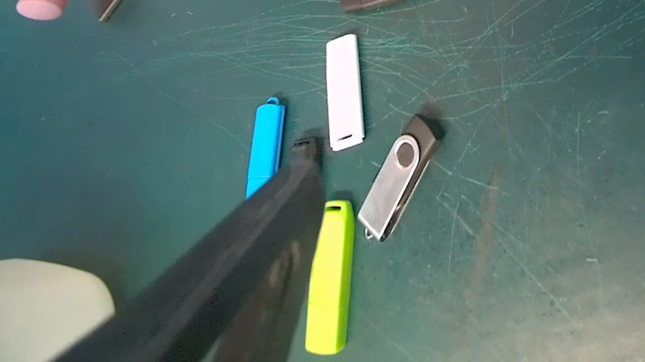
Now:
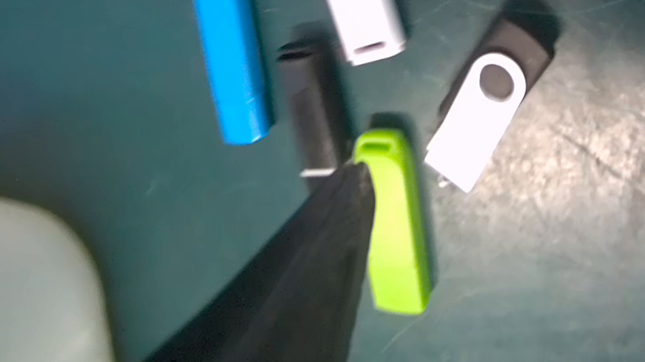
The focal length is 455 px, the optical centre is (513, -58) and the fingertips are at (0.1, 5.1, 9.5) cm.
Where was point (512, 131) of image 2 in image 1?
[412, 195]
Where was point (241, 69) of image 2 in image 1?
[268, 156]
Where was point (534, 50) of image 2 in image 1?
[429, 135]
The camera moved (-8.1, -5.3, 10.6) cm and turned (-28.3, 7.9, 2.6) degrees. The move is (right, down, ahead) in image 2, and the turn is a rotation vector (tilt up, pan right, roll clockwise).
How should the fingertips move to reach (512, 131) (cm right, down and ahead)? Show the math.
Match in image 1: (412, 195)
Lens distortion: small
Without the rotation = (412, 195) rotated by (28.3, -7.9, -2.6) degrees = (367, -43)
Parallax in y = -43 − 131 = -174 px
Pixels from centre = -43 − (-58) = 15 px
Depth = (focal length × move down − pixels from centre × move ahead) ÷ parallax = (455 × (-5.3) − 15 × 10.6) ÷ (-174) = (-2411.5 − 159) ÷ (-174) = -2570.5 ÷ (-174) = 14.8 cm
Right of the camera ≈ 0.0 cm
Down from the camera ≈ 5.8 cm
Offset = (right, down, depth) − fingertips = (0.0, 5.8, 14.8) − (0.1, 5.1, 9.5) = (-0.1, 0.7, 5.3) cm
Between the fingers? no
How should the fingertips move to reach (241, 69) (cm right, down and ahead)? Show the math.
Match in image 1: (268, 156)
Lens distortion: small, but non-square pixels can throw off triangulation
Estimated depth ≈ 16.0 cm
Right of the camera ≈ -9.6 cm
Down from the camera ≈ 4.2 cm
Offset = (right, down, depth) − fingertips = (-9.6, 4.2, 16.0) − (0.1, 5.1, 9.5) = (-9.7, -0.9, 6.5) cm
Between the fingers? no
